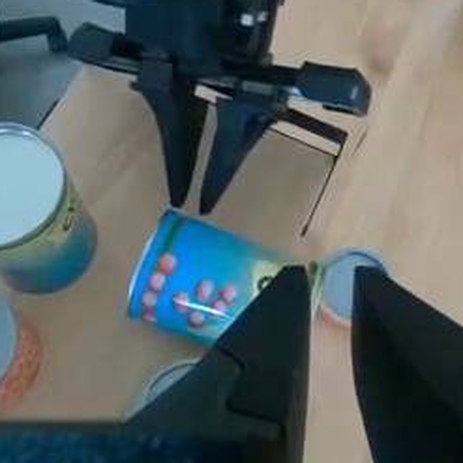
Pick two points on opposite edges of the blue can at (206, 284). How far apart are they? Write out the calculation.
True size ≈ 6.1 cm
Edge pixels: (187, 336), (227, 232)
Apparent size = √((227 − 187)² + (336 − 232)²) = 111 px
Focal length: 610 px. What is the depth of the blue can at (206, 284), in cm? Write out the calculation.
Distance = focal length × true size ÷ apparent size = 610 × 6.1 ÷ 111 = 33.5 cm
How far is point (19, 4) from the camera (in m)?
1.540
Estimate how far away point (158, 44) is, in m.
0.348
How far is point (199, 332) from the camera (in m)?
0.327
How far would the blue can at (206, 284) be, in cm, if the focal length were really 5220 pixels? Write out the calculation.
Distance = focal length × true size ÷ apparent size = 5220 × 6.1 ÷ 111 = 286.9 cm
